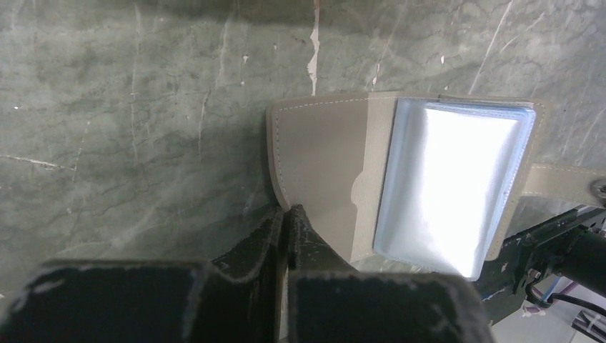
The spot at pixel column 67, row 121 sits 4 in from the camera.
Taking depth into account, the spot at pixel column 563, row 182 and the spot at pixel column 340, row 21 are 6 in apart.
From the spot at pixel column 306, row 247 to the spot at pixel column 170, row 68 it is 3 in.
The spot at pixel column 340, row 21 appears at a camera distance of 5 in.
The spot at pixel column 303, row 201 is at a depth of 6 in.
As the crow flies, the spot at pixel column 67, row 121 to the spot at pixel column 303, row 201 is 4 in.
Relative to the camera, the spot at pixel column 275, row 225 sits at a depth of 4 in.
